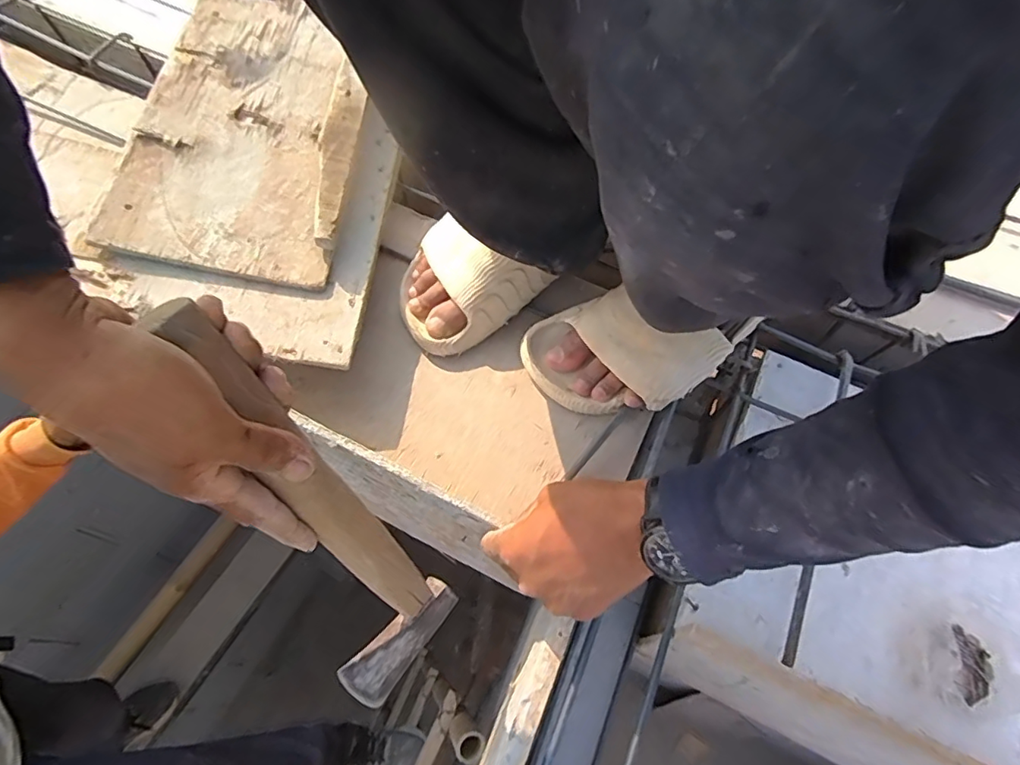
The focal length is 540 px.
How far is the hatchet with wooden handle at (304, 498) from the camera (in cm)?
34.3
